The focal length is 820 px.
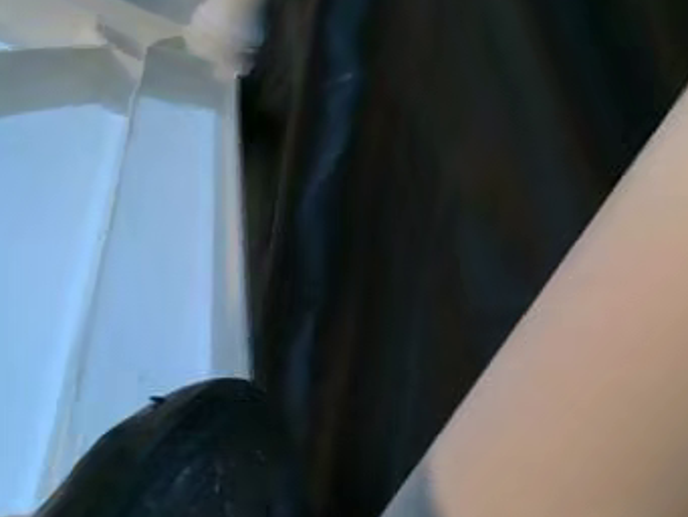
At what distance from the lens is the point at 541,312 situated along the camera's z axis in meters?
0.090

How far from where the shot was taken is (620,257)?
8.0 centimetres

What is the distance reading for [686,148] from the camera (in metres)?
0.077

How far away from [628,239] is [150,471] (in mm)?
50

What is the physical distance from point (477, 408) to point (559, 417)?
1.3 centimetres

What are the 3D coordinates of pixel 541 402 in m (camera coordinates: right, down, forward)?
(0.021, 0.015, 0.083)

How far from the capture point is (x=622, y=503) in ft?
0.254

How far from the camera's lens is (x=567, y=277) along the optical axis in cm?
8.9

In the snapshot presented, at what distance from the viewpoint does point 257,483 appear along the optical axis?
9.2 centimetres

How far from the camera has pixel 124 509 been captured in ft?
0.222

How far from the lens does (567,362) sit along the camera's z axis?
0.082 m

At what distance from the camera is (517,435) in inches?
3.32

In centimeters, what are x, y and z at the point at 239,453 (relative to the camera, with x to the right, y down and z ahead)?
(-1.1, 2.0, 8.5)

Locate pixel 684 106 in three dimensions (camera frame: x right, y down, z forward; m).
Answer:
(0.035, -0.016, 0.083)
